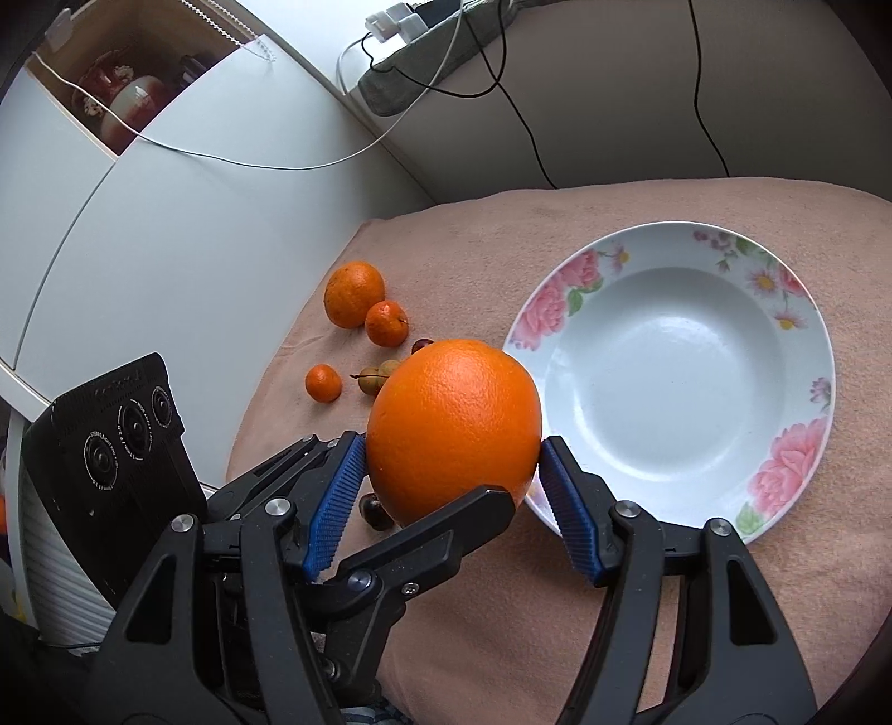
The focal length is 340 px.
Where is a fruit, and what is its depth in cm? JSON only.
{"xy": [456, 419], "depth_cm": 9.9}
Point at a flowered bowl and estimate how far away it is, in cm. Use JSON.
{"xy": [676, 353], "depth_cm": 15.3}
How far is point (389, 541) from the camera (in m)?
0.080
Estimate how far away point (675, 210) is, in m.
0.195
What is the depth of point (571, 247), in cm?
24.1
